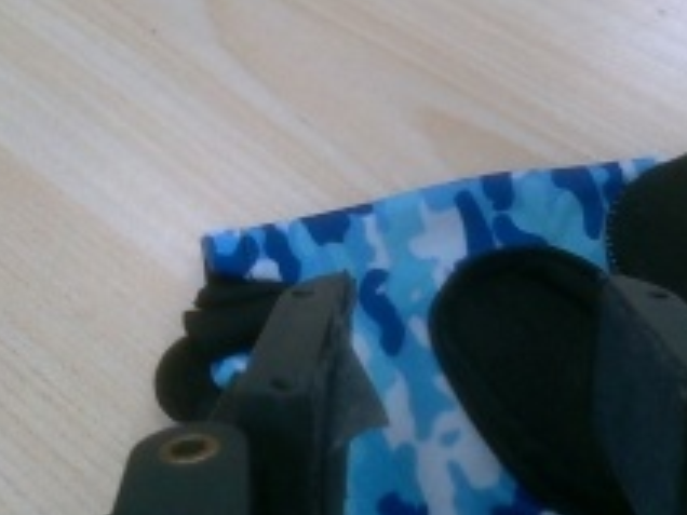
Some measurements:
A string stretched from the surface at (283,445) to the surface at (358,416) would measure 5 centimetres.
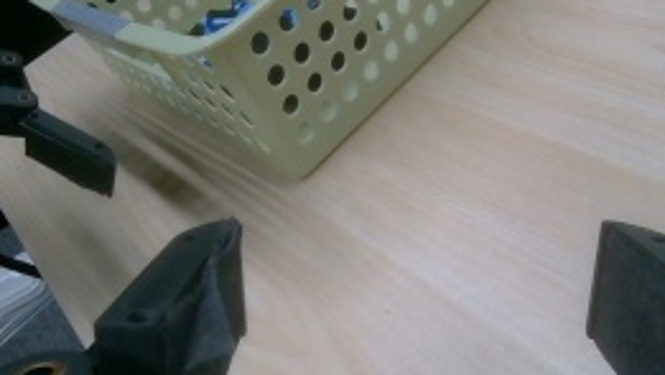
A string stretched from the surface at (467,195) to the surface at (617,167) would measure 6 centimetres.
